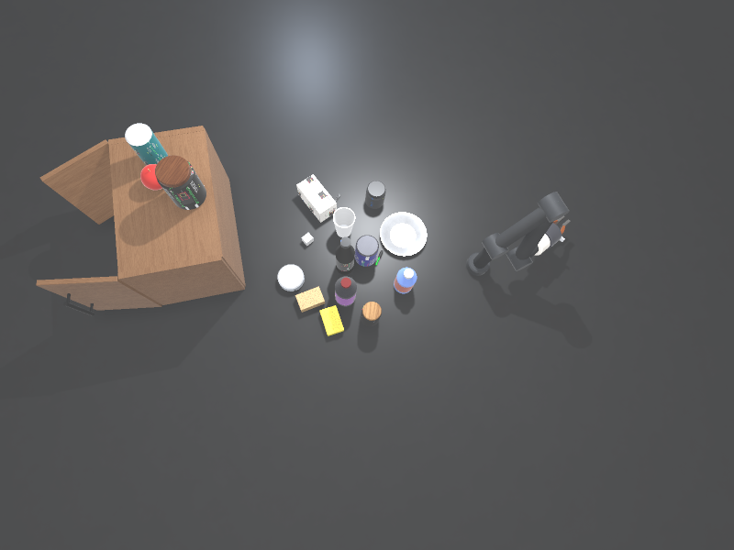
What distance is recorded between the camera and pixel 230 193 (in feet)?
5.056

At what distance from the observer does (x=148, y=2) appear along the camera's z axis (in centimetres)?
177.4

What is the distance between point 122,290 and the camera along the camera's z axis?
4.004 feet

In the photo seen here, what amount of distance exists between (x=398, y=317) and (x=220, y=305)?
578mm

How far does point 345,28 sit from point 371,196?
79.1 centimetres

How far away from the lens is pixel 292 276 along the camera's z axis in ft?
4.758

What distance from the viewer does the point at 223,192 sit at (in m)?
1.391

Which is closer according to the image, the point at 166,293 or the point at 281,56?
the point at 166,293

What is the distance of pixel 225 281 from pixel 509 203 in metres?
1.016

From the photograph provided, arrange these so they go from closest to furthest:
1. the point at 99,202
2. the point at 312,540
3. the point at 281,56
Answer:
1. the point at 312,540
2. the point at 99,202
3. the point at 281,56

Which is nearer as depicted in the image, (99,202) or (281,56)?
(99,202)

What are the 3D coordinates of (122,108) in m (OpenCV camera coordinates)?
(-0.891, -0.607, 1.630)

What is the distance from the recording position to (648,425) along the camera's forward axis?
1415 millimetres

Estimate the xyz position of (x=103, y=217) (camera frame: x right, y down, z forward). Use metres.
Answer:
(-0.873, -0.190, 1.481)

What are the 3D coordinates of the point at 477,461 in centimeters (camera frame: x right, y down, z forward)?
(33.5, 56.5, 135.5)

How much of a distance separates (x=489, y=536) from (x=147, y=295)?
4.003 ft

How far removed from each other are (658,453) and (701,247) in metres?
0.751

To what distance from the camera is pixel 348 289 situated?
133.0 cm

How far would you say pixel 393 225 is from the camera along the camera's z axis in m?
1.554

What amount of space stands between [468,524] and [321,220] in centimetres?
104.7

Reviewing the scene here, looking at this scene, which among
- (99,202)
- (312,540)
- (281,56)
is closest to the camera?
(312,540)

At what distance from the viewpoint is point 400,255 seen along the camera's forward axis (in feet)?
4.953
